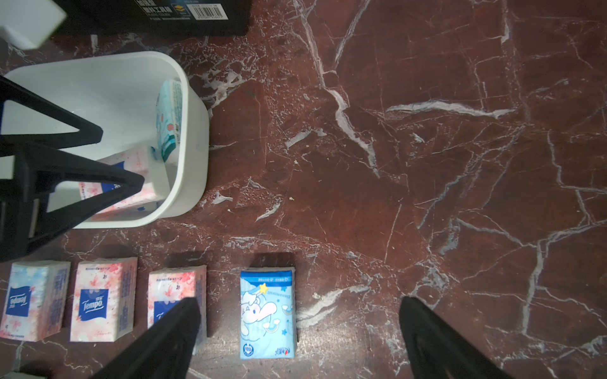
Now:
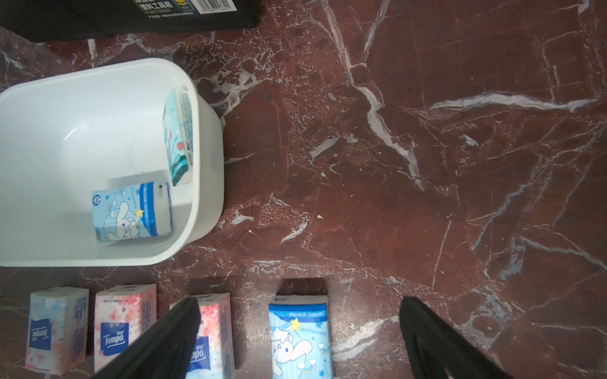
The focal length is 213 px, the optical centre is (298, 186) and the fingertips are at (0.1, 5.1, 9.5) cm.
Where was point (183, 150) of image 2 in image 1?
[172, 131]
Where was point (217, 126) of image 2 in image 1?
[205, 116]
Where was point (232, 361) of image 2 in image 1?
[205, 329]
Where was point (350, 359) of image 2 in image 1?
[312, 325]
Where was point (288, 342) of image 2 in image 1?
[256, 305]
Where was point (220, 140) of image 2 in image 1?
[206, 128]
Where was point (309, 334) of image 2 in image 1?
[274, 297]
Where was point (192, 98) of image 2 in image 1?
[184, 87]
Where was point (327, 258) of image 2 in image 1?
[296, 235]
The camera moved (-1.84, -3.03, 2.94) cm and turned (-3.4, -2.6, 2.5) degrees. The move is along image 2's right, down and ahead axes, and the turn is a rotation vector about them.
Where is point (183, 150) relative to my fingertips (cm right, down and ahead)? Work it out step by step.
In image 1: (172, 131)
Lens distortion: small
Corrected for the turn = (172, 131) rotated by (3.4, 2.6, -2.5) degrees = (180, 124)
Shift in y = 124 − 150 = -26 px
Pixels from centre = 124 − 186 = -62 px
Depth = (focal length × move down − pixels from centre × move ahead) / shift = (213 × (-3.03) − (-62) × 2.94) / (-26) = (-645.39 − (-182.28)) / (-26) = -463.11 / (-26) = 17.8 cm
Right of the camera ≈ -9.6 cm
Down from the camera ≈ -2.7 cm
From the fingertips = (right, down, depth) − fingertips = (-9.6, -2.7, 17.8) − (0.1, 5.1, 9.5) = (-9.7, -7.8, 8.3) cm
Would the fingertips close on that exact spot? no
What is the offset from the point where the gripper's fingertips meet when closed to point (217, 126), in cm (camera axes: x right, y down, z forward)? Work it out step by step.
In image 1: (205, 116)
Lens distortion: small
Corrected for the turn = (205, 116) rotated by (3.4, 2.6, -2.5) degrees = (211, 107)
Shift in y = 107 − 126 = -19 px
Pixels from centre = 107 − 186 = -79 px
Depth = (focal length × move down − pixels from centre × move ahead) / shift = (213 × (-3.03) − (-79) × 2.94) / (-19) = (-645.39 − (-232.26)) / (-19) = -413.13 / (-19) = 21.7 cm
Right of the camera ≈ -8.2 cm
Down from the camera ≈ -5.6 cm
From the fingertips = (right, down, depth) − fingertips = (-8.2, -5.6, 21.7) − (0.1, 5.1, 9.5) = (-8.3, -10.7, 12.2) cm
Would the fingertips close on that exact spot? no
